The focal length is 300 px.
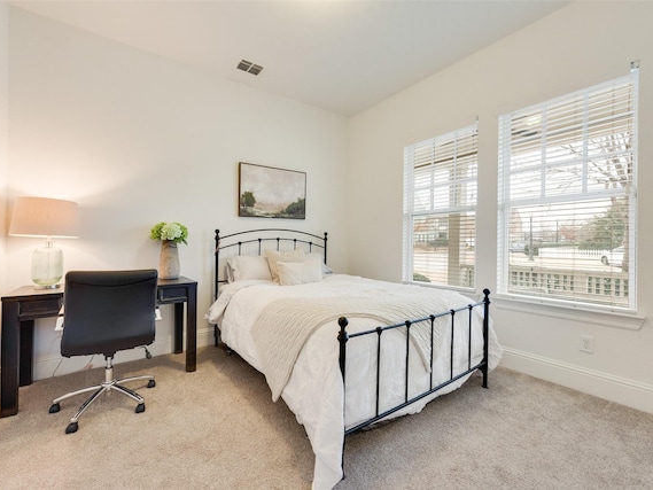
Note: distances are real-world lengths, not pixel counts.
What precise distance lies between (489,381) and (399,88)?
10.7 ft

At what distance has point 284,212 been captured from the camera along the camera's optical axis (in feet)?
12.2

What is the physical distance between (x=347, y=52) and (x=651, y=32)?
2205 mm

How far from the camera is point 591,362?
7.69 feet

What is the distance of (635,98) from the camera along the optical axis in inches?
86.9

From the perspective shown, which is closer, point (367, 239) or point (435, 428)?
point (435, 428)

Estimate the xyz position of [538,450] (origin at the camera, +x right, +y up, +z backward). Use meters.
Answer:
(1.14, -1.11, -1.67)

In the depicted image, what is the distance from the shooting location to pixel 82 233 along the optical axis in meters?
2.53

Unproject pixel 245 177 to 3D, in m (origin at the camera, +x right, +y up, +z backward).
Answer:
(-0.95, 0.79, -3.41)

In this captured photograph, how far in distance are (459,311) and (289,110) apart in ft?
10.2

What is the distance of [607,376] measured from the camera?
2.27m

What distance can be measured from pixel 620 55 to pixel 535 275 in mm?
1720

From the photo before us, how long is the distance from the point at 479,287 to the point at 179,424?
109 inches

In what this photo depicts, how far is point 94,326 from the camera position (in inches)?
69.4

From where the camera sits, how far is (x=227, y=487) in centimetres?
134

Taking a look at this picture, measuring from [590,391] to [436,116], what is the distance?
2836 mm

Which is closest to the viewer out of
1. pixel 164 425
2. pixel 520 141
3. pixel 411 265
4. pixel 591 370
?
pixel 164 425

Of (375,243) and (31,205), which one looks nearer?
(31,205)

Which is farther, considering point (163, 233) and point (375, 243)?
point (375, 243)

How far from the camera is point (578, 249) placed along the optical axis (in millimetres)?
2464

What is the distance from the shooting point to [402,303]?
6.46 ft

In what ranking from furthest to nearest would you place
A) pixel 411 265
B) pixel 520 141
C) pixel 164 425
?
pixel 411 265 → pixel 520 141 → pixel 164 425

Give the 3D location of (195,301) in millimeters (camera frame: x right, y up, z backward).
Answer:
(-1149, -490, -2549)
